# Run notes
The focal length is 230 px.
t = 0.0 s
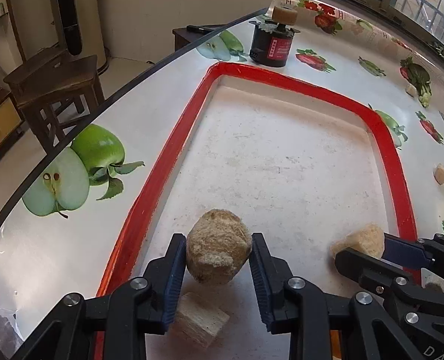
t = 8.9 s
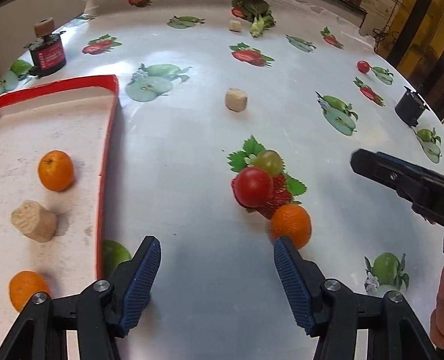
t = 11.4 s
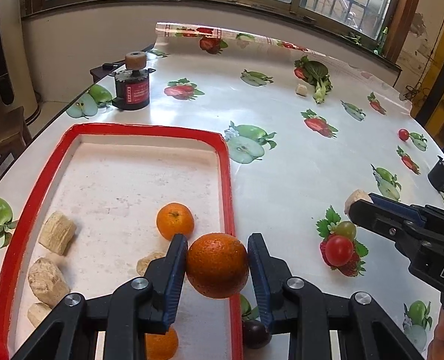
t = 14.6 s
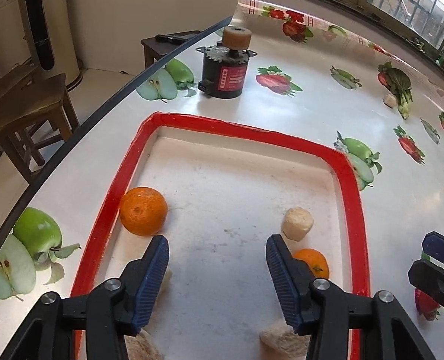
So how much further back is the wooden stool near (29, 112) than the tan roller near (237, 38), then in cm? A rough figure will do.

about 39 centimetres

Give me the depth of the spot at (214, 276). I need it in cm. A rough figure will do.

about 16 centimetres

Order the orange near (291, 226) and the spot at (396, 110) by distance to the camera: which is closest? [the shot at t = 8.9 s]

the orange near (291, 226)

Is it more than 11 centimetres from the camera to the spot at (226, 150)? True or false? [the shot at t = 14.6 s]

true

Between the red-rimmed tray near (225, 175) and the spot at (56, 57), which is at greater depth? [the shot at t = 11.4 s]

the spot at (56, 57)

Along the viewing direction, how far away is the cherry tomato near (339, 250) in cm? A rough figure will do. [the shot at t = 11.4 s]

about 21 centimetres

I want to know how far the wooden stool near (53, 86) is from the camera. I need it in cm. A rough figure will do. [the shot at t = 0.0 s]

about 69 centimetres

